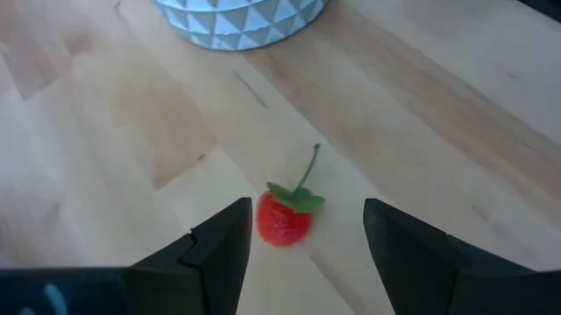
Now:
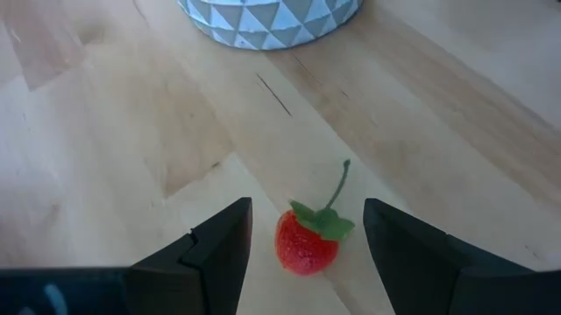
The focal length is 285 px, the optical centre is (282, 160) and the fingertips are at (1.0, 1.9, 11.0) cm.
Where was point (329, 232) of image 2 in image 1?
[301, 206]
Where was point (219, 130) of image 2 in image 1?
[203, 126]
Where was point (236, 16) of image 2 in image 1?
[210, 21]
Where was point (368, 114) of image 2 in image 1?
[335, 102]
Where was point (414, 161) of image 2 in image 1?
[376, 141]
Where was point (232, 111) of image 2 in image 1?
[214, 108]
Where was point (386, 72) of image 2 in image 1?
[350, 64]
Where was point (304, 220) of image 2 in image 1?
[280, 198]
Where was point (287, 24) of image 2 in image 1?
[257, 25]
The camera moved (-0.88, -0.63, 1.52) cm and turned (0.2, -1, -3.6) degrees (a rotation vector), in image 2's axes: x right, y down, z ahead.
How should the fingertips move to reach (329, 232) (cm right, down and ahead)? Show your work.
Same point in image 1: (301, 206)
Lens distortion: small
Without the rotation = (301, 206) rotated by (-0.2, 1, 3.6) degrees = (303, 208)
Shift in x = 303 - 329 = -26 px
Pixels from centre = 303 - 282 = 21 px
Depth = (focal length * move right - pixels from centre * move ahead) / shift = (285 * (-0.88) - 21 * 1.52) / (-26) = (-250.8 - 31.92) / (-26) = -282.72 / (-26) = 10.9 cm
Right of the camera = (x - centre x) * depth / focal length = (329 - 282) * 10.9 / 285 = 1.8 cm
Down from the camera = (y - centre y) * depth / focal length = (232 - 160) * 10.9 / 285 = 2.8 cm
From the fingertips = (right, down, depth) - fingertips = (1.8, 2.8, 10.9) - (1.0, 1.9, 11.0) = (0.8, 0.9, -0.1) cm
Between the fingers? yes
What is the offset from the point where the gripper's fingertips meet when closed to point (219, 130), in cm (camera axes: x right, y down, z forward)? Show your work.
Same point in image 1: (203, 126)
Lens distortion: small
Without the rotation = (203, 126) rotated by (-0.2, 1, 3.6) degrees = (211, 122)
Shift in x = 211 - 219 = -8 px, too small to triangulate
Depth by eye ≈ 15.4 cm
Right of the camera = (x - centre x) * depth / focal length = (219 - 282) * 15.4 / 285 = -3.4 cm
Down from the camera = (y - centre y) * depth / focal length = (130 - 160) * 15.4 / 285 = -1.6 cm
From the fingertips = (right, down, depth) - fingertips = (-3.4, -1.6, 15.4) - (1.0, 1.9, 11.0) = (-4.4, -3.5, 4.4) cm
Between the fingers? no
